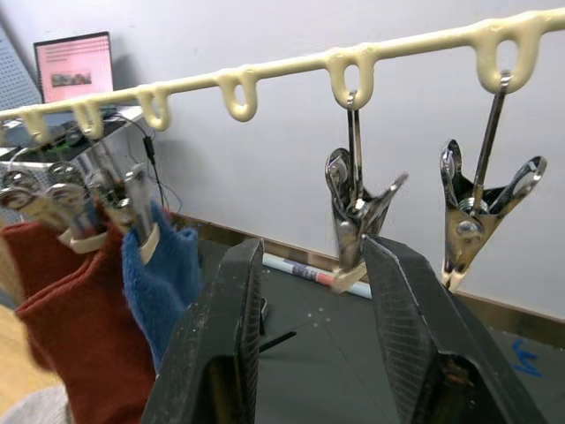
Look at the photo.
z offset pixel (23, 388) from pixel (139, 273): 16.0 centimeters
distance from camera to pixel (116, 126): 99.3 centimeters
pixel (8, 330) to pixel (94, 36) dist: 102.5 centimeters
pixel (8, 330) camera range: 39.1 centimeters
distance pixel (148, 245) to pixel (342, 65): 12.8 centimeters
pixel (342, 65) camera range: 12.9 centimeters
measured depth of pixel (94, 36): 108.7 centimeters
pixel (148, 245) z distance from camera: 18.0 centimeters
